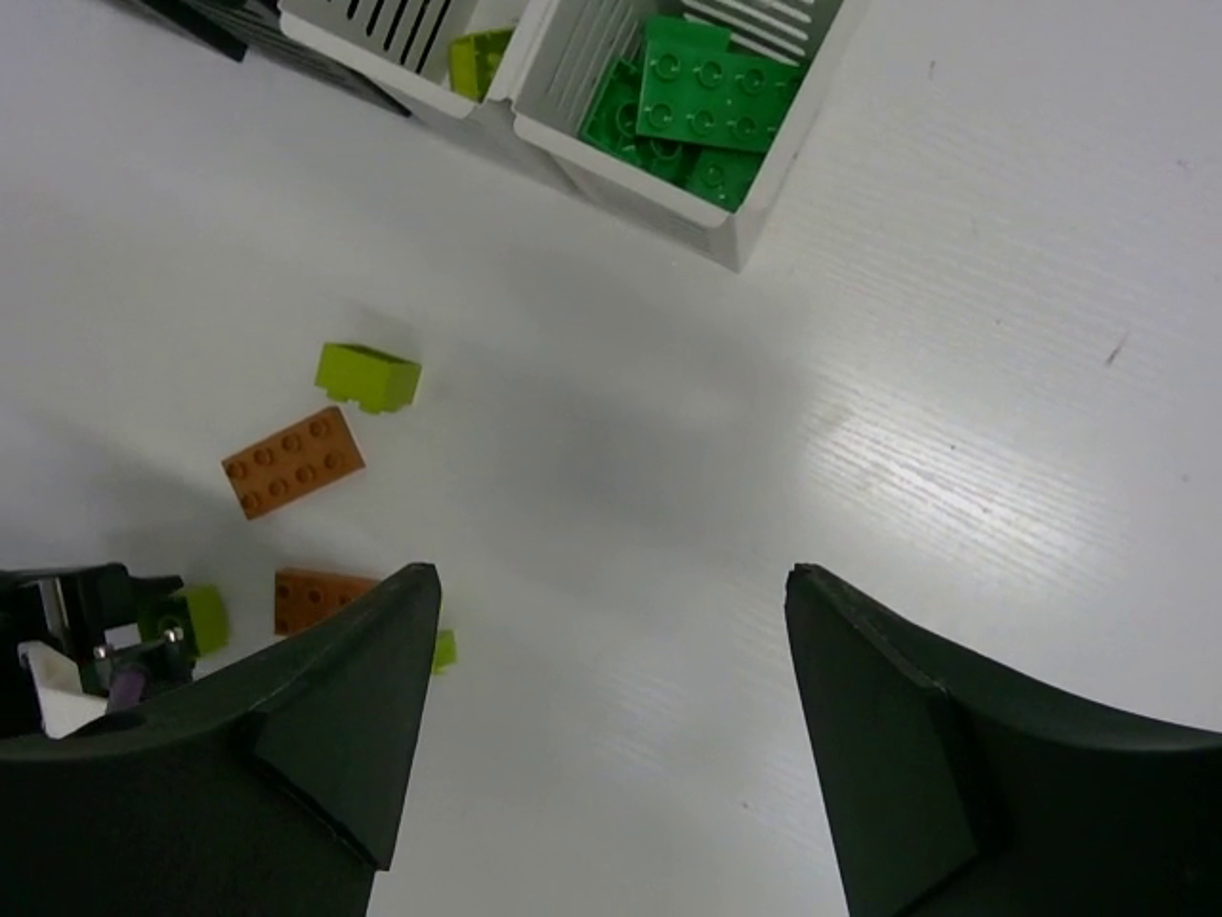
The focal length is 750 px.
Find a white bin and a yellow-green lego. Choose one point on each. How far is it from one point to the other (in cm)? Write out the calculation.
White bin: at (583, 33), depth ≈ 23.7 cm
Yellow-green lego: at (358, 373), depth ≈ 31.5 cm
Difference across the image ≈ 14.0 cm
Depth difference = 31.5 - 23.7 = 7.8 cm
Total distance = √(difference across the image² + depth difference²) = √(14.0² + 7.8²) = 16.0 cm
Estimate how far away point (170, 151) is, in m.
0.350
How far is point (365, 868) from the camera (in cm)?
10.4
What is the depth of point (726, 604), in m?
0.331
